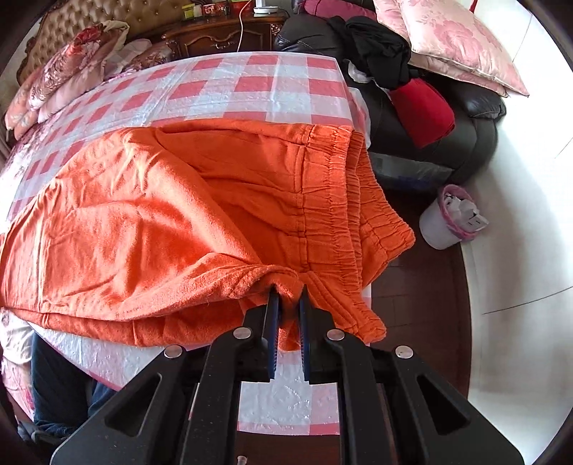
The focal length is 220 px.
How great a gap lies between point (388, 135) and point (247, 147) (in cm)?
55.4

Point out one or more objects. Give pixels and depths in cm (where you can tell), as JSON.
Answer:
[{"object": "pants", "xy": [179, 215], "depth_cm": 15.2}, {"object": "red-checked bench", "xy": [229, 82], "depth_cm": 28.4}, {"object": "black sofa", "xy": [476, 136]}, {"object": "white bin", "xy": [439, 225], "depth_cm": 74.5}, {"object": "elastic waistband", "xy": [337, 200], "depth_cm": 16.8}]

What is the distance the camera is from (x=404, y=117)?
19.71 inches

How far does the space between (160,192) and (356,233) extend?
0.527ft

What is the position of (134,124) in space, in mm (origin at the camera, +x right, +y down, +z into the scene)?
(-238, -175, 247)

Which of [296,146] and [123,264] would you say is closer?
[123,264]

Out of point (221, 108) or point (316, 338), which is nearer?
point (316, 338)

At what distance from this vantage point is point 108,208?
0.17 m

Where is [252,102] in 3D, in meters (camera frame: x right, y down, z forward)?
(-0.049, -0.185, 0.260)

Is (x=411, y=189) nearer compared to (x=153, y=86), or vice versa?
(x=153, y=86)

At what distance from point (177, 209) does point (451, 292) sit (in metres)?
1.08

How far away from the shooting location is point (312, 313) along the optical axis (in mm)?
87

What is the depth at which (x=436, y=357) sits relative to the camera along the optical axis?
68.1 cm

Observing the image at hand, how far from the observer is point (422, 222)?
85.8cm

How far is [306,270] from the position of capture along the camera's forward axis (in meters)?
0.15

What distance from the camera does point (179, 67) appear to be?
323 millimetres

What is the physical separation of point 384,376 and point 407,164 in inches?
31.99

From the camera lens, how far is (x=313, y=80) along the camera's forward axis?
293mm
